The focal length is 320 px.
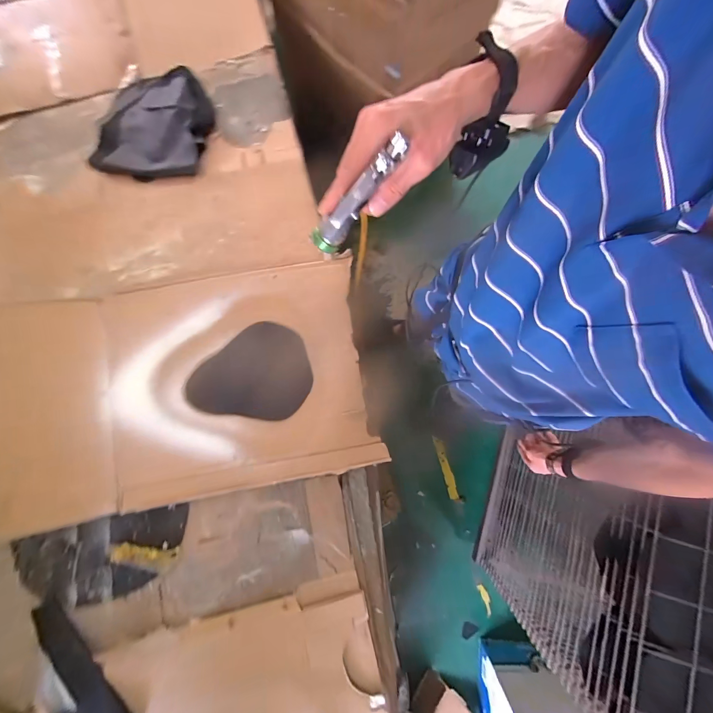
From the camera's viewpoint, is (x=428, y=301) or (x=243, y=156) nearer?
(x=428, y=301)

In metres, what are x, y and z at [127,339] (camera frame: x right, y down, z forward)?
(-0.501, -0.038, 0.702)

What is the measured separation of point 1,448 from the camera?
1.980 ft

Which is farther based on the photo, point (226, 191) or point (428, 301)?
point (226, 191)

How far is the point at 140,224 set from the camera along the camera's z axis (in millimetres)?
765

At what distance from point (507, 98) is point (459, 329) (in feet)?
0.836

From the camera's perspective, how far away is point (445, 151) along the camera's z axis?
0.291m

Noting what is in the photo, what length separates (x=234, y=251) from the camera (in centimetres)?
74.1

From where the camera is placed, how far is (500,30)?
1826 mm

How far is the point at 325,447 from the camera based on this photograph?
0.684 m

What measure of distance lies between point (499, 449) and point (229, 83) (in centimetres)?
154.4

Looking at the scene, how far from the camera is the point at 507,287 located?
39.1cm

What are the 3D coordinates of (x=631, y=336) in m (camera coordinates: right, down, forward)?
(0.221, -0.016, 0.258)

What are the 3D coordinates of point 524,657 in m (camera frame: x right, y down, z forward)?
(0.679, 1.216, 1.293)

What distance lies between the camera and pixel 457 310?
0.459 m

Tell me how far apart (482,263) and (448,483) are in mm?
1257

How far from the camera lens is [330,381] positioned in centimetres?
71.1

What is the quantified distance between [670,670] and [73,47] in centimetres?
205.4

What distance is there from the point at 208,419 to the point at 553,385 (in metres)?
0.635

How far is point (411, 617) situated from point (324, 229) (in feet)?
5.674

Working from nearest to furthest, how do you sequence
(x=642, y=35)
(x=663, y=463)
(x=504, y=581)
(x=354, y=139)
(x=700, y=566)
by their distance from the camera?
(x=642, y=35), (x=354, y=139), (x=663, y=463), (x=700, y=566), (x=504, y=581)

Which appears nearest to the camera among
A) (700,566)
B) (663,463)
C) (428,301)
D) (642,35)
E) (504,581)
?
(642,35)
